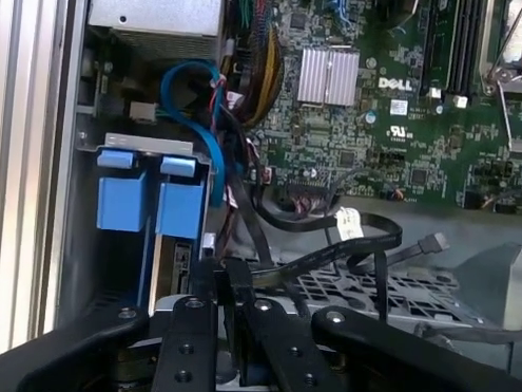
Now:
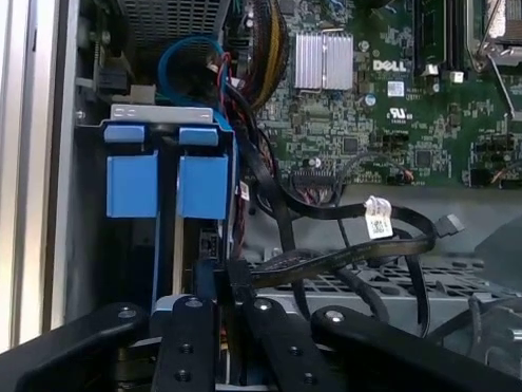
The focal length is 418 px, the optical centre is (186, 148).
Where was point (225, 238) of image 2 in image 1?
[196, 253]
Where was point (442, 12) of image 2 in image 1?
[451, 37]
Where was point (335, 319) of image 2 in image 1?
on the gripper
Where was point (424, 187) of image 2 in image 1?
[416, 204]
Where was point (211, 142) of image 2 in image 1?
[188, 173]
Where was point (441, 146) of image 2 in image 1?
[438, 166]
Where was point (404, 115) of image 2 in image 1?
[404, 134]
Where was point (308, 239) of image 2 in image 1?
[299, 241]
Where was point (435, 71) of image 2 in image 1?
[438, 94]
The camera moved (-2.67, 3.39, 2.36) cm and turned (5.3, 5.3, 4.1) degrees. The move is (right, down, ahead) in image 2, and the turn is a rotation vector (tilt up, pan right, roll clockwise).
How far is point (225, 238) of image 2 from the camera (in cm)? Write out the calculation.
Same point in image 1: (196, 253)
Lens distortion: small
Without the rotation = (196, 253) rotated by (-5.3, -5.3, -4.1) degrees = (166, 296)
Shift in x = 166 - 225 = -59 px
Pixels from centre = 166 - 186 = -20 px
Depth = (focal length * move right - pixels from centre * move ahead) / shift = (418 * (-2.67) - (-20) * 2.36) / (-59) = (-1116.06 - (-47.2)) / (-59) = -1068.86 / (-59) = 18.1 cm
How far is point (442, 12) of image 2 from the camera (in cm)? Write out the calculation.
Same point in image 1: (451, 37)
Lens distortion: small
Without the rotation = (451, 37) rotated by (-5.3, -5.3, -4.1) degrees = (388, 66)
Shift in x = 388 - 442 = -54 px
Pixels from centre = 388 - 186 = 202 px
Depth = (focal length * move right - pixels from centre * move ahead) / shift = (418 * (-2.67) - 202 * 2.36) / (-54) = (-1116.06 - 476.72) / (-54) = -1592.78 / (-54) = 29.5 cm
